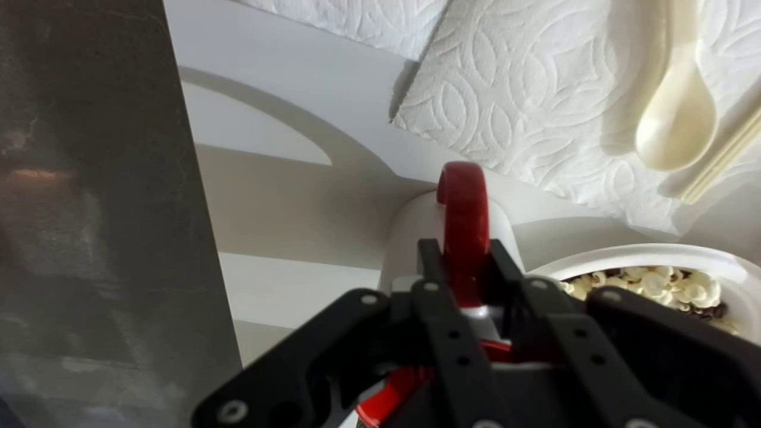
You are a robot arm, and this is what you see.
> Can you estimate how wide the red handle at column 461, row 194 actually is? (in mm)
16 mm.
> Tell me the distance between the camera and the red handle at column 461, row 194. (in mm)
160 mm.
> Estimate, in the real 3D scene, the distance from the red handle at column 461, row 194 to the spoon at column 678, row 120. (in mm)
124 mm.
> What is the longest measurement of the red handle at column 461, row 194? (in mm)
55 mm.
